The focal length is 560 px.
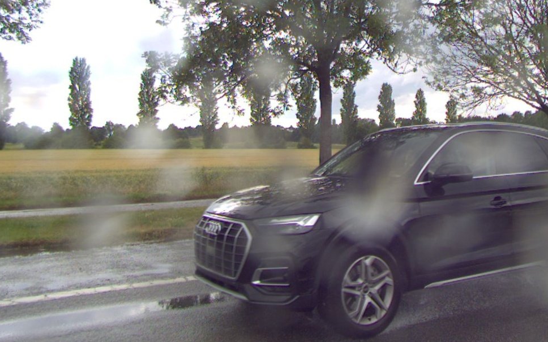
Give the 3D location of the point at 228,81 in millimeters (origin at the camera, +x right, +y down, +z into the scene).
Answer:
(-1543, -2967, 18951)

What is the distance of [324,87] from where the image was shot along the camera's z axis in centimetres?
2047

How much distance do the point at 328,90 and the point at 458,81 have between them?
35.2 feet

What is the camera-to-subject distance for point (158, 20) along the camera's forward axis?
2065cm

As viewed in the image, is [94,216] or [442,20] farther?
[442,20]

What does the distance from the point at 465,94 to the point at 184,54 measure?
16.0 metres

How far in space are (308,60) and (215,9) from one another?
6.50 m

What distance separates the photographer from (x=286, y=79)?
22318 millimetres

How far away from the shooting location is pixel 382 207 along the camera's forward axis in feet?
15.6

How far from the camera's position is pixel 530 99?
91.0 ft

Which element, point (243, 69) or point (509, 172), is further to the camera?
point (243, 69)

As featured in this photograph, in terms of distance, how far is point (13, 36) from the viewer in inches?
636

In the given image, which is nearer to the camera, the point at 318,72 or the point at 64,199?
the point at 64,199

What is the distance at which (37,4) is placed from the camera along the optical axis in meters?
15.8

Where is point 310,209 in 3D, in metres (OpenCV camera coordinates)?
(0.34, 0.34, 5.22)

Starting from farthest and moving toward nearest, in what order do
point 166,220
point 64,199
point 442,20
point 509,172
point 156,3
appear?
point 442,20, point 156,3, point 64,199, point 166,220, point 509,172

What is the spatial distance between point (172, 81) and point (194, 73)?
33.1 inches

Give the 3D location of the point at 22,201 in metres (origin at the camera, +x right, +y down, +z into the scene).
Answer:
(-6.34, 0.73, 14.38)

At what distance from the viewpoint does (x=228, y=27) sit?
51.1 feet

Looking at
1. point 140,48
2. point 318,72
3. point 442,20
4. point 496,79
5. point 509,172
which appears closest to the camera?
point 509,172

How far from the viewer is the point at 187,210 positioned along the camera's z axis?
12290mm

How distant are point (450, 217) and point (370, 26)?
1196cm

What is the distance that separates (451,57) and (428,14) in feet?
24.1
